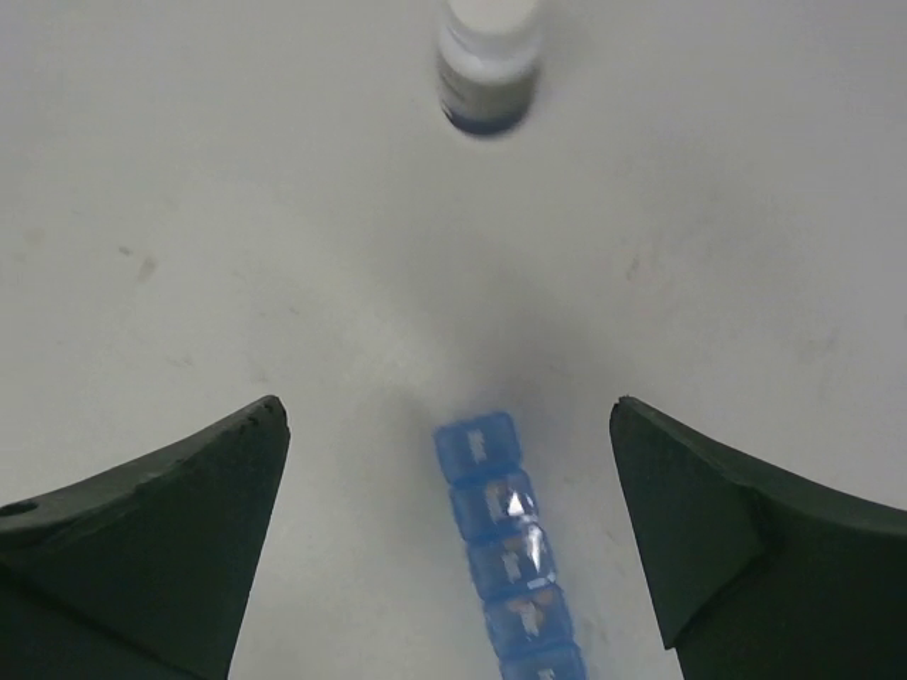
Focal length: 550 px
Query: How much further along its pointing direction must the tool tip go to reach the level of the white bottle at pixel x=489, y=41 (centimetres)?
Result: 15.6 centimetres.
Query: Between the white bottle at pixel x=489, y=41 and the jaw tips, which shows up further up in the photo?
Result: The white bottle at pixel x=489, y=41.
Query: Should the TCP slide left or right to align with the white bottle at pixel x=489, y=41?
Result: Right.
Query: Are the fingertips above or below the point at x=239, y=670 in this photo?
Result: Above.
